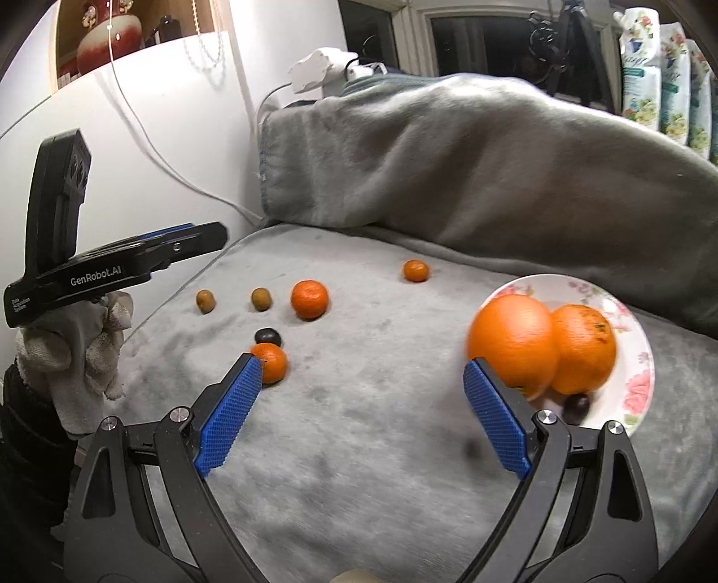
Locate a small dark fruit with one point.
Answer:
(577, 406)

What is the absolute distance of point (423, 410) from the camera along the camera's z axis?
190 mm

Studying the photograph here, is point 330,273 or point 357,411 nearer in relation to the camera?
point 357,411

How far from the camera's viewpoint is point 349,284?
1.046 feet

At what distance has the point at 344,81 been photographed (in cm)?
29.3

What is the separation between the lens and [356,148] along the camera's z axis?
307 mm

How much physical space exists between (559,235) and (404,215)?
7.58 inches

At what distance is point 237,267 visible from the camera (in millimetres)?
390

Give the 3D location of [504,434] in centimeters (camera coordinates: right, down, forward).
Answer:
(4.7, 5.0, 7.2)

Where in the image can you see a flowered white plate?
[628,313]

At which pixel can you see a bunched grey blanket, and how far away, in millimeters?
(471, 147), 241 millimeters

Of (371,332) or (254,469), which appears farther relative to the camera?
(371,332)

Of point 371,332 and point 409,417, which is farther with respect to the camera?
point 371,332

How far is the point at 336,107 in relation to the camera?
28.1 cm

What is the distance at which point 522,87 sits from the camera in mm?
188

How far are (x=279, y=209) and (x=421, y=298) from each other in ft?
0.909

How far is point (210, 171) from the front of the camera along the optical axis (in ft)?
1.228

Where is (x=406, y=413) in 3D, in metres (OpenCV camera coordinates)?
(0.035, 0.098, 0.191)

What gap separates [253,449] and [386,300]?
19.4 cm

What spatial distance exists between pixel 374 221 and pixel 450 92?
0.656ft
